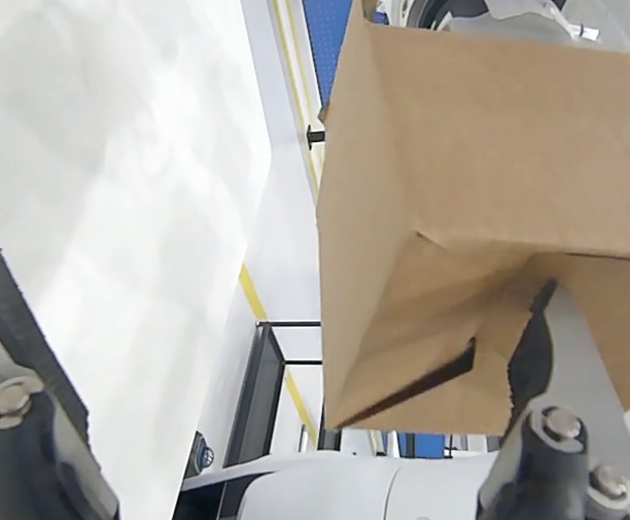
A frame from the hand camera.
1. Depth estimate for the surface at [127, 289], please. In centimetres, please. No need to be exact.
33 cm
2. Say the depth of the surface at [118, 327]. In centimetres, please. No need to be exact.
32 cm
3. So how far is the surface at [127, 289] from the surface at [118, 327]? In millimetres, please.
27 mm
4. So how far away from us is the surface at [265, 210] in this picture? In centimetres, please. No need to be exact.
256 cm
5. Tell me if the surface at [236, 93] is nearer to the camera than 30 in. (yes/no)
yes
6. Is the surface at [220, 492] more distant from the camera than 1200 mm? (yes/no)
no
